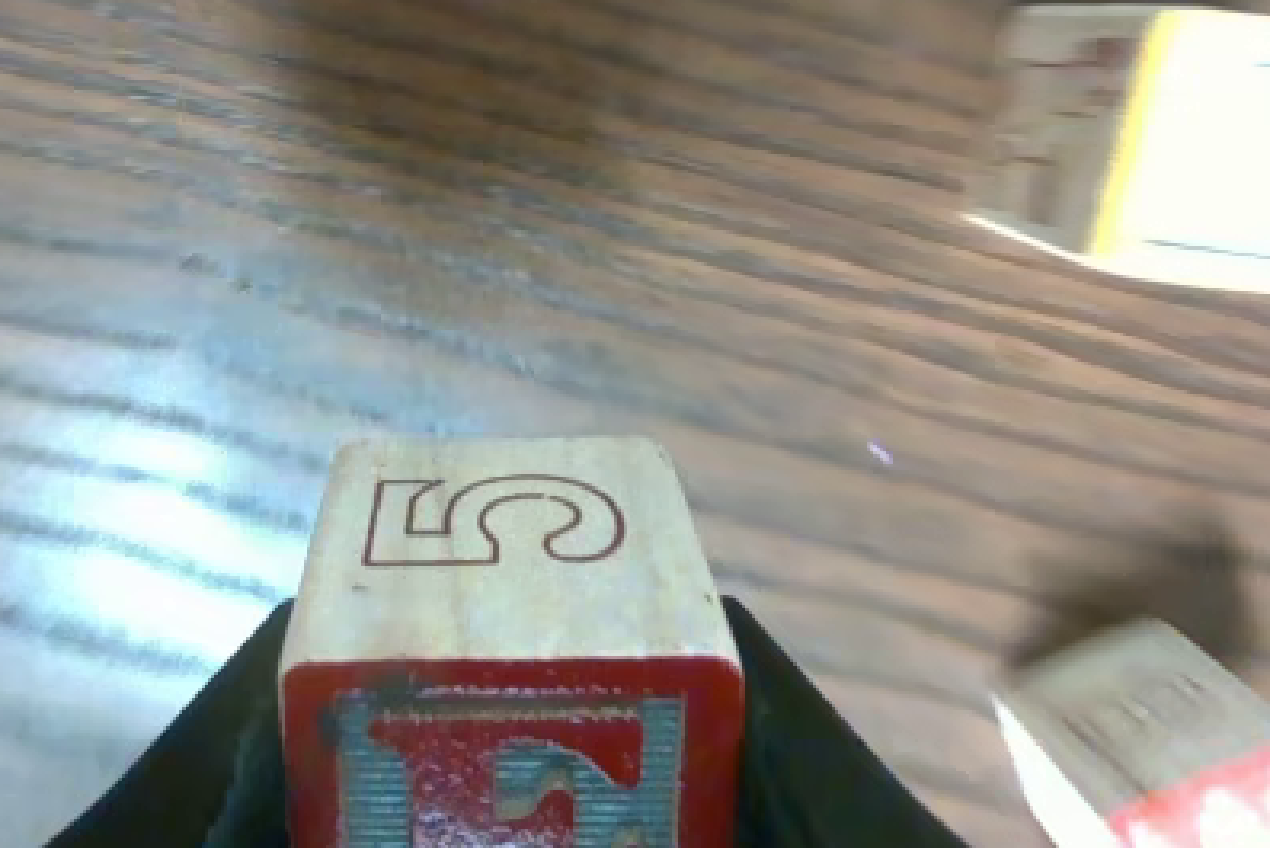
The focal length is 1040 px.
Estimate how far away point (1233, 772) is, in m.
0.138
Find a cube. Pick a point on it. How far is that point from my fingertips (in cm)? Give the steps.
Where the fingertips would meet: at (480, 660), depth ≈ 9.5 cm
Cube: at (507, 680), depth ≈ 6.6 cm
Ahead = object depth − fingertip depth = 6.6 − 9.5 = -2.9 cm
Right of the fingertips ≈ 0.2 cm
Down from the fingertips ≈ -0.9 cm
Total distance = √(ahead² + right² + down²) = √((-2.9)² + 0.2² + (-0.9)²) = 3.0 cm
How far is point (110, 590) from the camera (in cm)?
15.1
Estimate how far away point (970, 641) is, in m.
0.163
